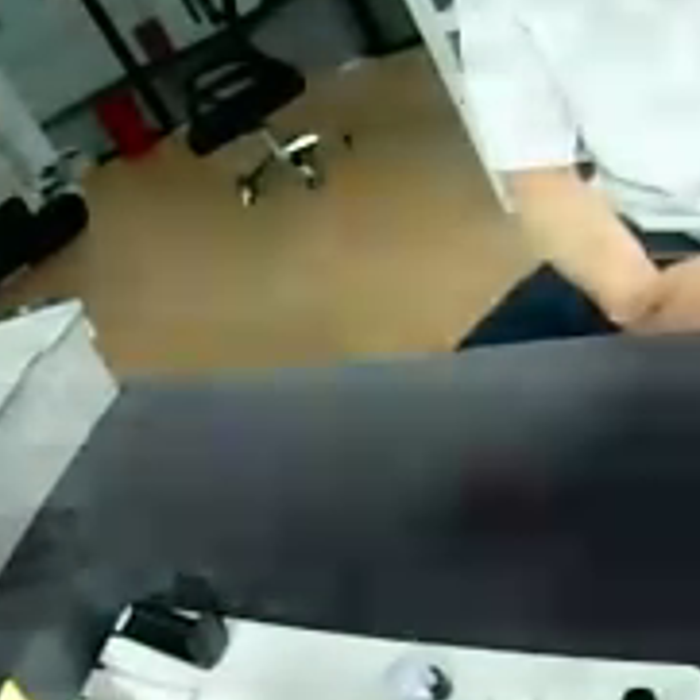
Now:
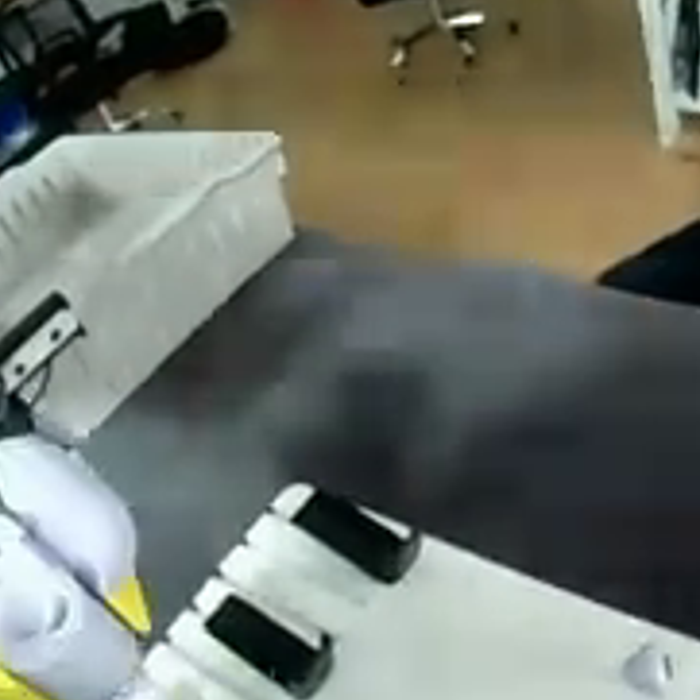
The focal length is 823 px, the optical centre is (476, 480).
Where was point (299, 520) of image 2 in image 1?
[129, 633]
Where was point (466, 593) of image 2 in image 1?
[270, 659]
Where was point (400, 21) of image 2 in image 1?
[240, 161]
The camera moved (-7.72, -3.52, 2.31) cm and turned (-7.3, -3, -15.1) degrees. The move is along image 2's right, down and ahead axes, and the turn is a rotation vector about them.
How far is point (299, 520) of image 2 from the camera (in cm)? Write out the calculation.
Same point in image 1: (129, 633)
Lens distortion: too large to triangulate
Estimated depth ≈ 34.4 cm
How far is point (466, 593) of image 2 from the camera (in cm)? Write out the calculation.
Same point in image 1: (270, 659)
Lens distortion: too large to triangulate
Estimated depth ≈ 32.8 cm
